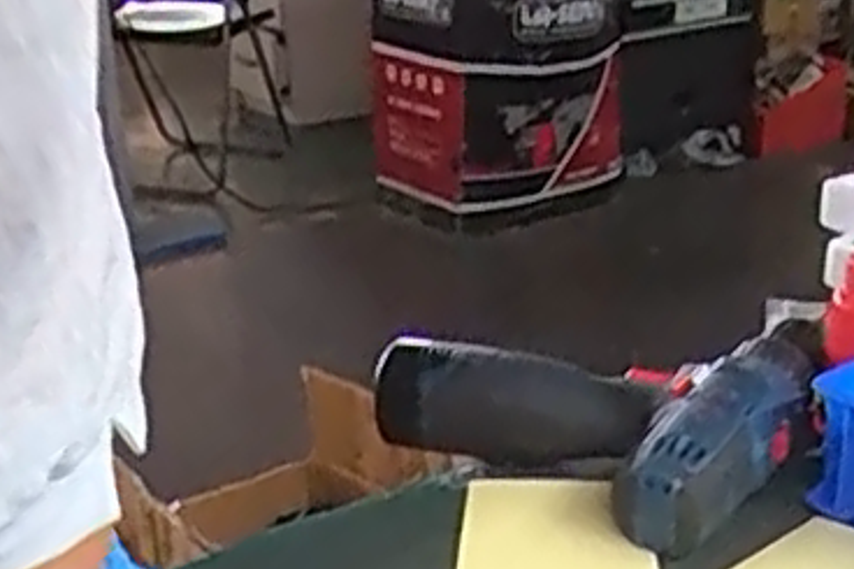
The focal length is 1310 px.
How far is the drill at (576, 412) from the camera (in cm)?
65.6
